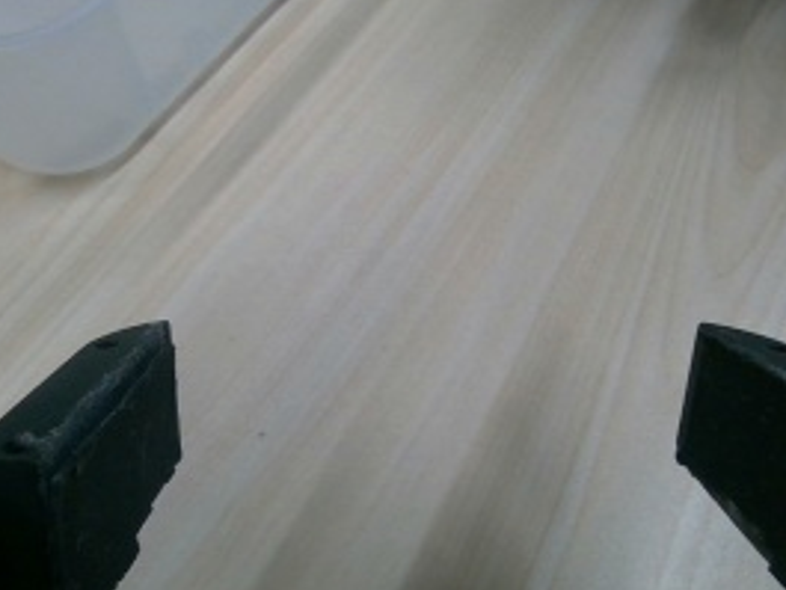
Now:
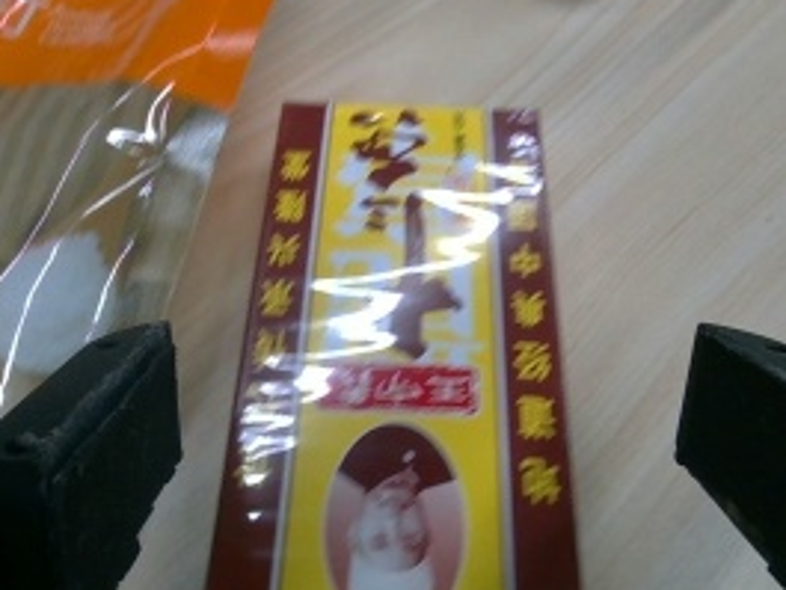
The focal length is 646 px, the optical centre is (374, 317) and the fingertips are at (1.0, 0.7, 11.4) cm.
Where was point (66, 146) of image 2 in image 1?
out of view
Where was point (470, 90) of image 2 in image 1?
out of view
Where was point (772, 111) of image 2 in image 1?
[284, 283]
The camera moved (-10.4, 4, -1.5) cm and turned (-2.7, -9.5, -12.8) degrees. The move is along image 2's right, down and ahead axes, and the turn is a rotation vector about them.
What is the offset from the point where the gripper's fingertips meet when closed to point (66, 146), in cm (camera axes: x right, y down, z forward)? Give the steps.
In image 1: out of view, so can't triangulate
Estimated depth ≈ 13.2 cm
Right of the camera = (x − centre x) × depth ÷ focal length = (66 − 374) × 13.2 ÷ 646 = -6.3 cm
Down from the camera = (y − centre y) × depth ÷ focal length = (146 − 317) × 13.2 ÷ 646 = -3.5 cm
Offset = (right, down, depth) − fingertips = (-6.3, -3.5, 13.2) − (1.0, 0.7, 11.4) = (-7.3, -4.2, 1.8) cm
Would the fingertips close on that exact spot? no
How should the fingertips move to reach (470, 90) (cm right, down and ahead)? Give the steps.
In image 1: out of view, so can't triangulate
Estimated depth ≈ 18.4 cm
Right of the camera = (x − centre x) × depth ÷ focal length = (470 − 374) × 18.4 ÷ 646 = 2.7 cm
Down from the camera = (y − centre y) × depth ÷ focal length = (90 − 317) × 18.4 ÷ 646 = -6.5 cm
Offset = (right, down, depth) − fingertips = (2.7, -6.5, 18.4) − (1.0, 0.7, 11.4) = (1.7, -7.2, 7.0) cm
Would the fingertips close on that exact spot? no
